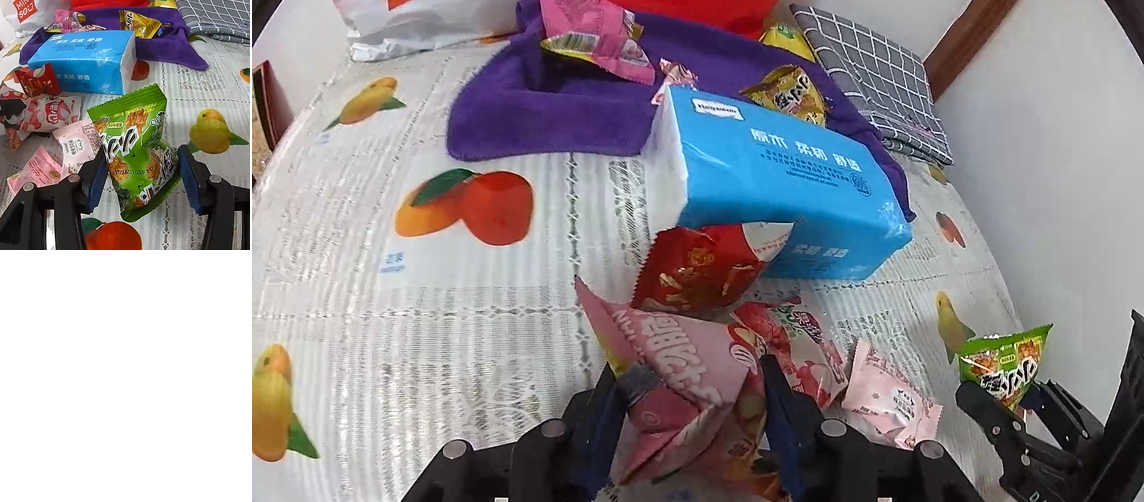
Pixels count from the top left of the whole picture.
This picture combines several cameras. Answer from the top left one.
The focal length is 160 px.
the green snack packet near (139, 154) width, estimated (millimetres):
39
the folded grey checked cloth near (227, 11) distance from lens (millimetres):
359
